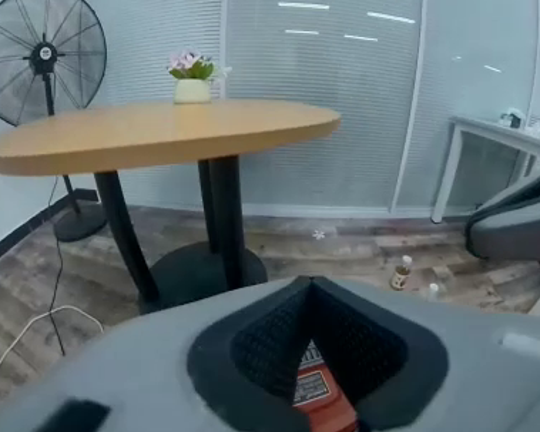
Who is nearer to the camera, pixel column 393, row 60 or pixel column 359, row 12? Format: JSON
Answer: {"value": "pixel column 359, row 12"}
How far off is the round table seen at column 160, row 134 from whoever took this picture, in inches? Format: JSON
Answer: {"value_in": 9}
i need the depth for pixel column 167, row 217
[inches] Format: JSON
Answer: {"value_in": 56}
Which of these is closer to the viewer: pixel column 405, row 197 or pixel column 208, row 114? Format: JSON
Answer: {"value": "pixel column 208, row 114"}
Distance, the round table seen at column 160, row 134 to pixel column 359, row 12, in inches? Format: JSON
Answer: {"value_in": 47}
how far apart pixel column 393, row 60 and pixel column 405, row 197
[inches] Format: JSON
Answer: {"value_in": 35}
